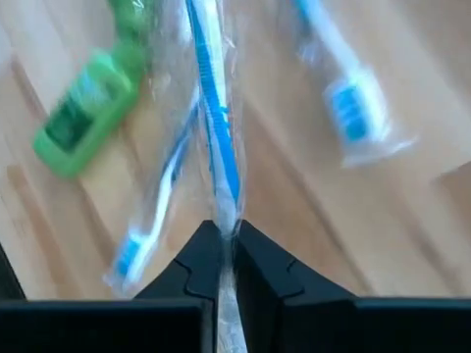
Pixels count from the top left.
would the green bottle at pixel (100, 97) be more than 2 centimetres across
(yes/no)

yes

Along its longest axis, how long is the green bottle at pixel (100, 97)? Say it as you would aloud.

ten centimetres

